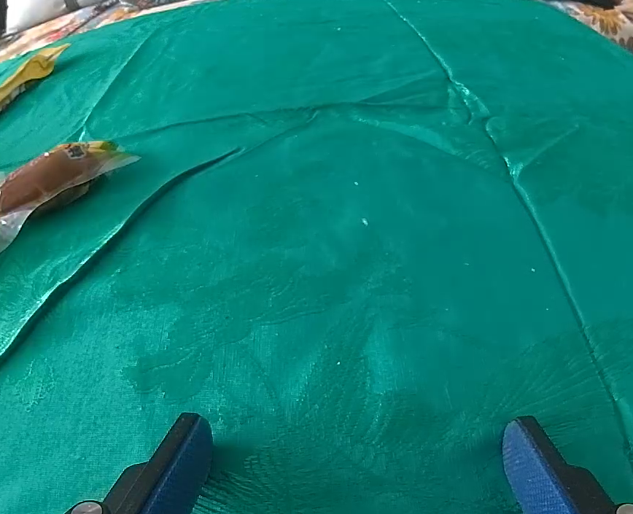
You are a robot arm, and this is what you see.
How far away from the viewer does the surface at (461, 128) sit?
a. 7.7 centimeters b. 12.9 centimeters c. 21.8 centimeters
c
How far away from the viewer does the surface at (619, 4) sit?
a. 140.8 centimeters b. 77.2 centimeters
b
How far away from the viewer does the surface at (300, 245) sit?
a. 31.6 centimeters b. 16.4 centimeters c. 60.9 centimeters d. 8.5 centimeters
b
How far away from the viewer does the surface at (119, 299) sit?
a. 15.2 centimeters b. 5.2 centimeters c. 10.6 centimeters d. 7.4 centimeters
a
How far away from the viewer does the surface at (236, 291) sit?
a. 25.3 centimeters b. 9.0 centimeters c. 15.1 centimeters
c
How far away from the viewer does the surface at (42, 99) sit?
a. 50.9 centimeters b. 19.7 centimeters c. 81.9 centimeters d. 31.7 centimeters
d
